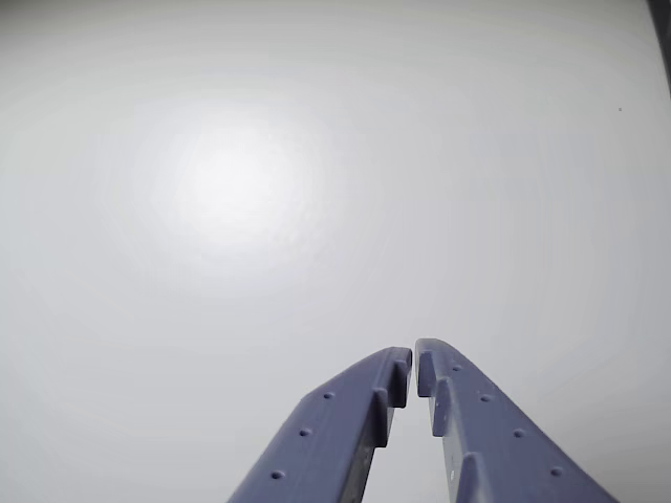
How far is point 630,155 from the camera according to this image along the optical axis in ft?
1.03

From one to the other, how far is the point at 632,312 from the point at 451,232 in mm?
119

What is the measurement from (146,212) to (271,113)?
90 mm

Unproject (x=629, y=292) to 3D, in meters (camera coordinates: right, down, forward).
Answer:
(0.147, 0.026, 0.306)

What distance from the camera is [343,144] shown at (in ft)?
1.01

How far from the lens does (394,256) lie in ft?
0.99

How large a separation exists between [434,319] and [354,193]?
0.258 ft

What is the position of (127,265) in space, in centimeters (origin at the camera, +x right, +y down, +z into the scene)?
(-14.1, 1.0, 29.8)

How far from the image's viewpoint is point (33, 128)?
304 millimetres

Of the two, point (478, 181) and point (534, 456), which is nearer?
point (534, 456)

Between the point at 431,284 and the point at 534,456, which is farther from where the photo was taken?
the point at 431,284

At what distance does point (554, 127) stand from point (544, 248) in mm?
71

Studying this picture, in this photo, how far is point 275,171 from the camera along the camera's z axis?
306 mm

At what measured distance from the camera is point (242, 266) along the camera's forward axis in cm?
30.0

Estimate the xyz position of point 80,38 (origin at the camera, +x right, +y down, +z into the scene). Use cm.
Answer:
(-19.9, -14.1, 31.0)

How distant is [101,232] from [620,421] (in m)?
0.32

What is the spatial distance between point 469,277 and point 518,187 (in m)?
0.06

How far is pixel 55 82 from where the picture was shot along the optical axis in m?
0.31

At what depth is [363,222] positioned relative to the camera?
11.98 inches

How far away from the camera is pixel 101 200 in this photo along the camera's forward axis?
30.1 cm
